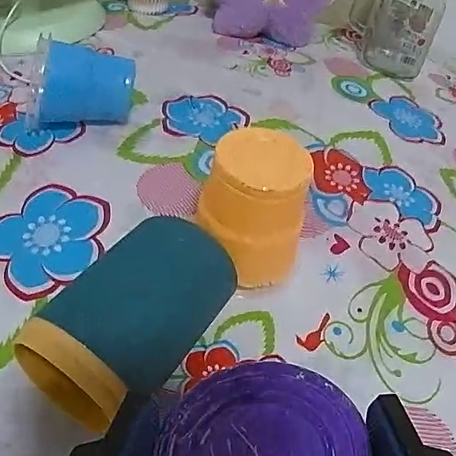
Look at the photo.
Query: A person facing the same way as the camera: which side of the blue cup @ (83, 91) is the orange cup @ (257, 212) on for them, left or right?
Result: right
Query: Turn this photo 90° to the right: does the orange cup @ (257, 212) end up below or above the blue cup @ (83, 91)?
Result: below
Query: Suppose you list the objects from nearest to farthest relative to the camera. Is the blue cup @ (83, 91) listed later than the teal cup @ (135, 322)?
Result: yes
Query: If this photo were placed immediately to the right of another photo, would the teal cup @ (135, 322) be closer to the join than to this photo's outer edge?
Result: yes
